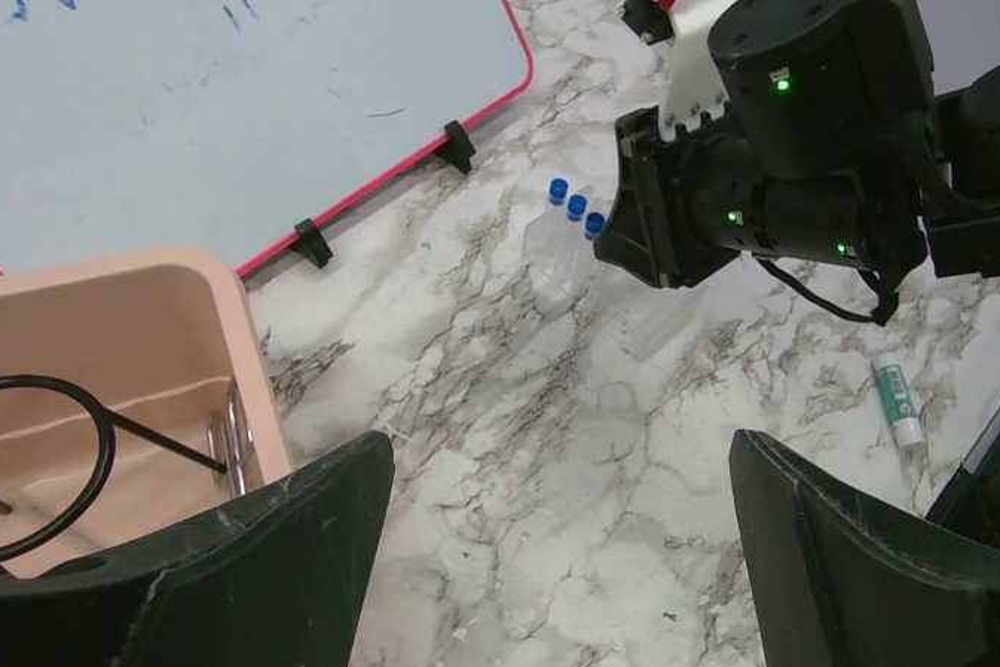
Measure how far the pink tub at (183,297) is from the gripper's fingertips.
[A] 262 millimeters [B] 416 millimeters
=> A
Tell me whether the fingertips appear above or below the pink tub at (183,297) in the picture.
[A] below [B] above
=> A
